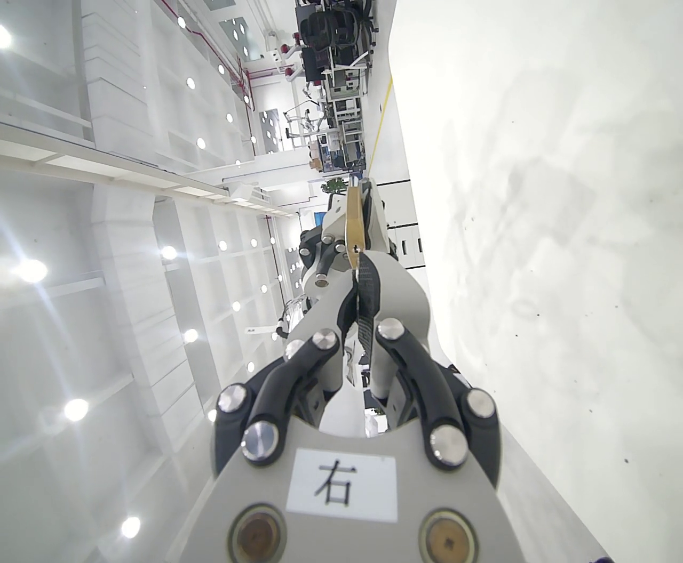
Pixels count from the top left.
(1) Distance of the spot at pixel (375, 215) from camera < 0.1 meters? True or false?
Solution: False.
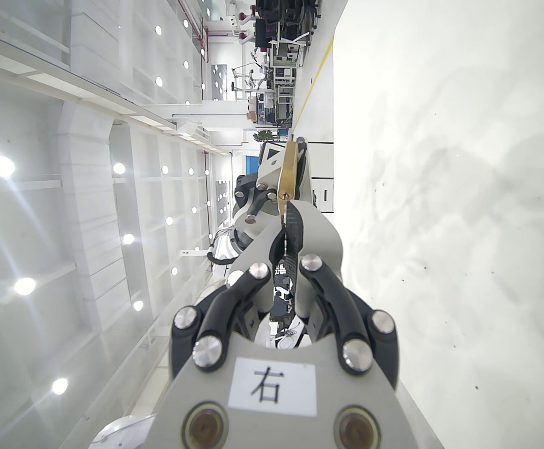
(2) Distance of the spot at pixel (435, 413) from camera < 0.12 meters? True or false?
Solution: False.
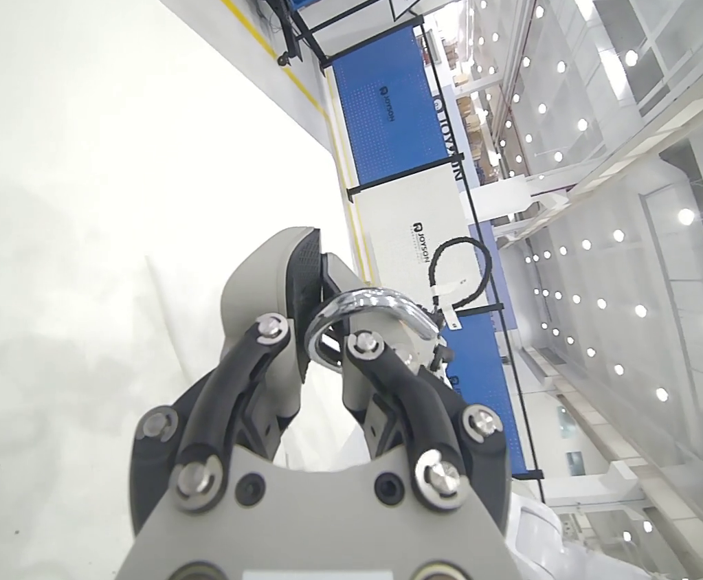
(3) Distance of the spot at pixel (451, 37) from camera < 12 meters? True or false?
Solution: True.
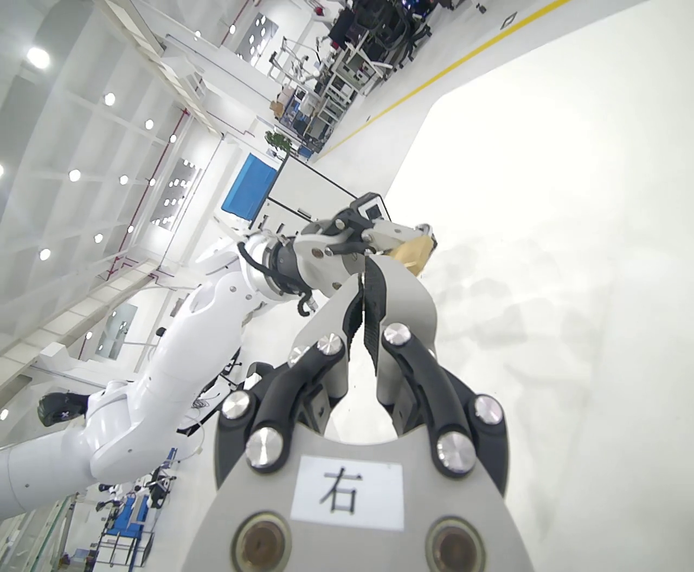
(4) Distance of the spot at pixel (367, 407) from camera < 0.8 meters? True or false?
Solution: True.
